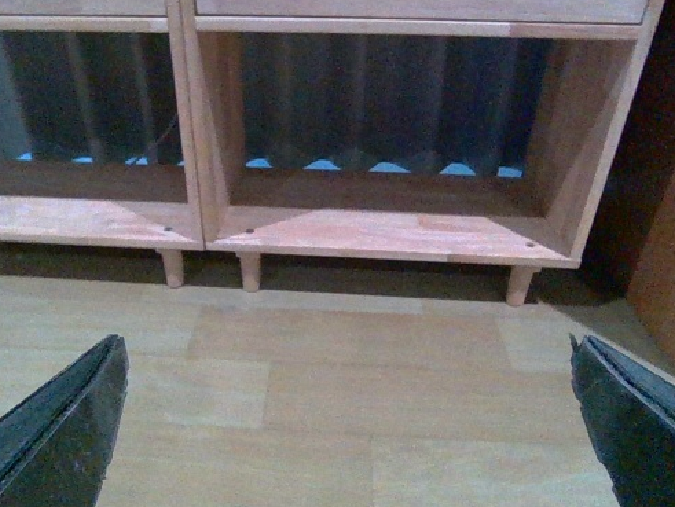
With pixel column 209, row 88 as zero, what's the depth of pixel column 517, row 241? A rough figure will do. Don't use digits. six inches
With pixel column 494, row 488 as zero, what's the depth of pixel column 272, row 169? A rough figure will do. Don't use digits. eighteen inches
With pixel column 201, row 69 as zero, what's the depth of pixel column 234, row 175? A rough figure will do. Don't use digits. ten inches
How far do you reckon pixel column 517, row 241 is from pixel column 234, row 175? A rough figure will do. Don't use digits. twenty inches
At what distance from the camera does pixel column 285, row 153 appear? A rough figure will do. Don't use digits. forty-four inches
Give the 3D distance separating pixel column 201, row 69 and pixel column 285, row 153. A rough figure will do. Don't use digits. fifteen inches
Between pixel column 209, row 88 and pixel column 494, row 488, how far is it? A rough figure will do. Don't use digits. twenty-six inches
